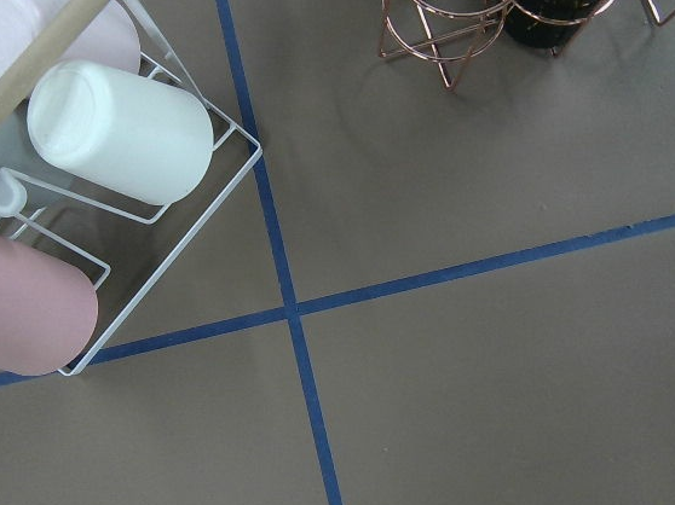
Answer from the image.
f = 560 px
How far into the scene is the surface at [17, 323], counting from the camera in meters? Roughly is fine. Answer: 0.30 metres
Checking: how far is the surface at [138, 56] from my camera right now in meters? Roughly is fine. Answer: 0.36 metres
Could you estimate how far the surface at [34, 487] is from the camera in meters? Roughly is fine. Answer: 0.41 metres
